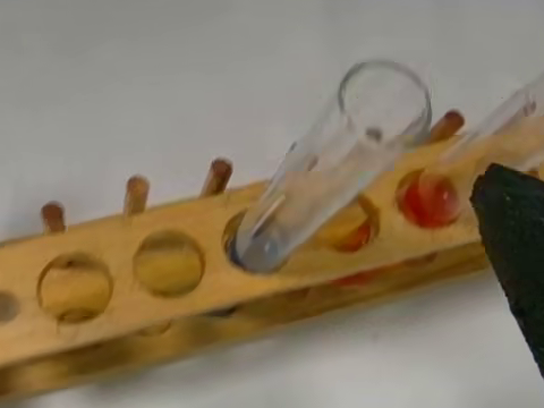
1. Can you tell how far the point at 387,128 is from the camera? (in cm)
About 14.5 cm.
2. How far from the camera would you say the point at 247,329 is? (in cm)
It's 30.6 cm away.
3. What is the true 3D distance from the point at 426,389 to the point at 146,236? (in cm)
It comes to 15.6 cm.
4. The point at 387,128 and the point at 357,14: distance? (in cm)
Around 26.0 cm.
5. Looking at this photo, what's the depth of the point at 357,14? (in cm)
The depth is 39.1 cm.
